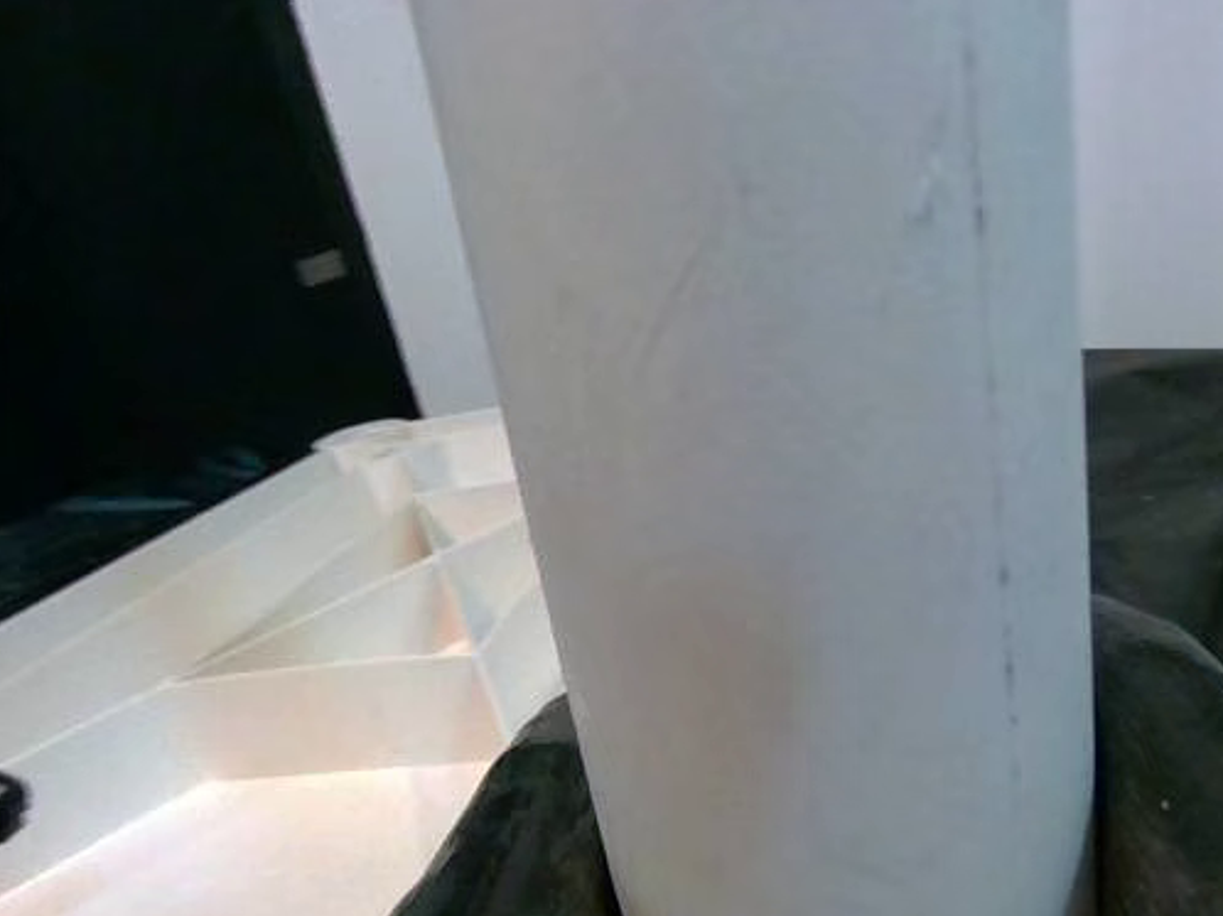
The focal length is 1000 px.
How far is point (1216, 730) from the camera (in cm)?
6.3
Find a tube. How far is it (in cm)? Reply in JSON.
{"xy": [796, 477], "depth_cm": 5.4}
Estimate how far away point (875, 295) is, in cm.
5.2
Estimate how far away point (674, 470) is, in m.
0.055
